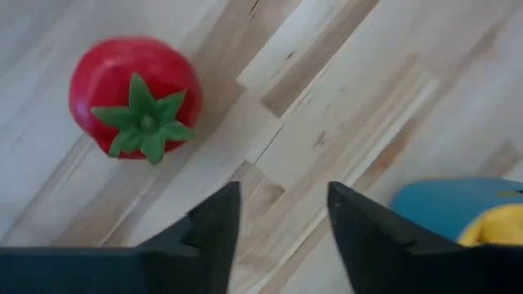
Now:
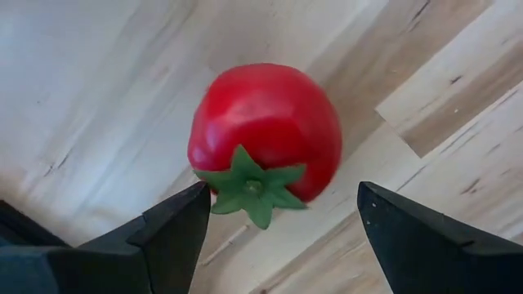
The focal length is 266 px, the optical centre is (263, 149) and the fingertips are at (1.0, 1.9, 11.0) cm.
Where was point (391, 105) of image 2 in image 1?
[247, 76]
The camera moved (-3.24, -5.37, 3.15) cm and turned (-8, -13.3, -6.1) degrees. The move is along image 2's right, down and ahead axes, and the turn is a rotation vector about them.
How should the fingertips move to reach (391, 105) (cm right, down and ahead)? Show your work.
In image 1: (247, 76)
Lens distortion: small
Without the rotation = (247, 76) rotated by (8, 13.3, 6.1) degrees = (321, 34)
Shift in y = 34 - 105 = -71 px
Pixels from centre = 34 - 149 = -115 px
Depth = (focal length · move down - pixels from centre · move ahead) / shift = (266 · (-5.37) - (-115) · 3.15) / (-71) = (-1428.42 - (-362.25)) / (-71) = -1066.17 / (-71) = 15.0 cm
Right of the camera = (x - centre x) · depth / focal length = (391 - 263) · 15.0 / 266 = 7.2 cm
Down from the camera = (y - centre y) · depth / focal length = (105 - 149) · 15.0 / 266 = -2.5 cm
Offset = (right, down, depth) - fingertips = (7.2, -2.5, 15.0) - (1.0, 1.9, 11.0) = (6.2, -4.4, 4.0) cm
Would the fingertips close on that exact spot? no
